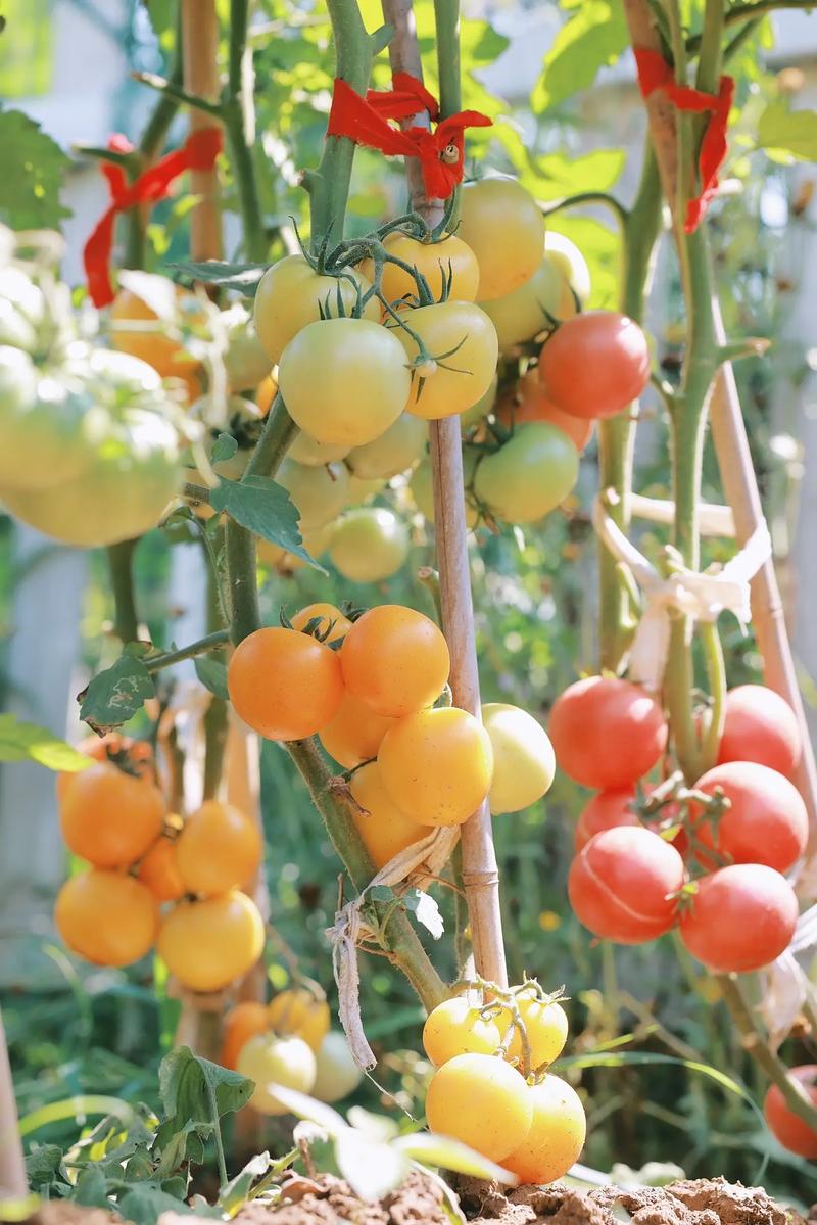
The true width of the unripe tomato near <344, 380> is 5 centimeters.
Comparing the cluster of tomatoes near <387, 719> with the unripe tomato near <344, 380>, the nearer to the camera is the unripe tomato.
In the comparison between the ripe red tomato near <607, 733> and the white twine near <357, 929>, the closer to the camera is the white twine.
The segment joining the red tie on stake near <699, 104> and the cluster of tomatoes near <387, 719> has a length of 34 centimeters.
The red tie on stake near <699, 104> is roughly 4 centimeters across.
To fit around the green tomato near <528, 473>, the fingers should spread 5 centimeters.
